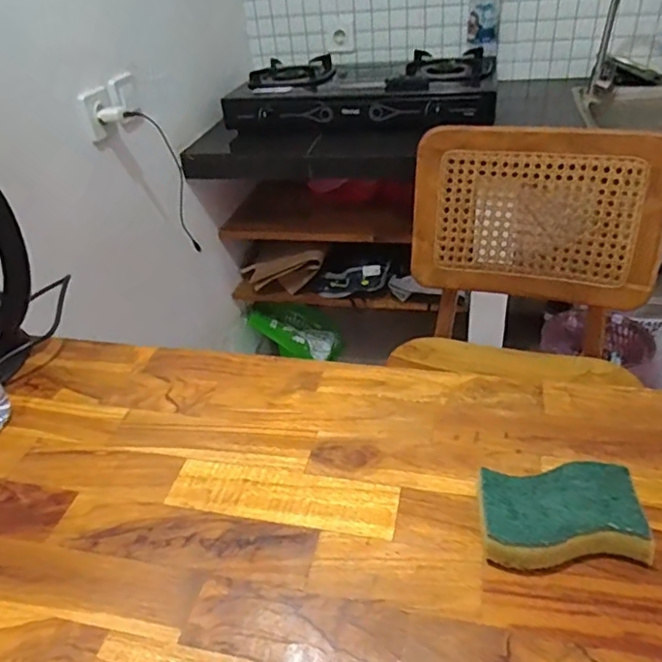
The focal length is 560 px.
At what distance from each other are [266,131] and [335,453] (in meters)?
1.143

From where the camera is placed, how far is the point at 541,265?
0.913 m

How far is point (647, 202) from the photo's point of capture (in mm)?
808

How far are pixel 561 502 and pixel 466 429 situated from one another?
11.4cm

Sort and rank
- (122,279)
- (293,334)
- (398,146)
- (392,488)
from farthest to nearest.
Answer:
(293,334) → (398,146) → (122,279) → (392,488)

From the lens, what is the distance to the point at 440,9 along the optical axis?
1.618 m

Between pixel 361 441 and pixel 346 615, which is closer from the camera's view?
pixel 346 615

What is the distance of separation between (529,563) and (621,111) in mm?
1490

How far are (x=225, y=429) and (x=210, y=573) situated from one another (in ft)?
0.475

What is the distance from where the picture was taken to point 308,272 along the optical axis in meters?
1.598

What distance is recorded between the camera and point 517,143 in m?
0.864

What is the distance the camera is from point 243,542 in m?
0.422

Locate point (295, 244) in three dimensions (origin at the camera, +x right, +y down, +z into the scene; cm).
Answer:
(-10.4, -25.4, 163.3)

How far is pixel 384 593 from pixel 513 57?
1.655m

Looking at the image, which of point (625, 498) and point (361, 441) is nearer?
point (625, 498)

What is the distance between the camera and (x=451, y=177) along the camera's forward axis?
90.4 cm

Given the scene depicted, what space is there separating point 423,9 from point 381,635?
1.732 metres

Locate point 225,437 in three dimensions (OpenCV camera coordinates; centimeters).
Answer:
(-9.7, 9.8, 51.2)

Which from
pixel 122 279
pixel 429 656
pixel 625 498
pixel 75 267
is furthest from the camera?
pixel 122 279

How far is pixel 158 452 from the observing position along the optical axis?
503 millimetres

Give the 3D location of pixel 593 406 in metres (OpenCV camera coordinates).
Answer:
(0.240, 0.069, 0.508)

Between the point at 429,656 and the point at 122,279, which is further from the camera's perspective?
the point at 122,279

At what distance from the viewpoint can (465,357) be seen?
101.2cm
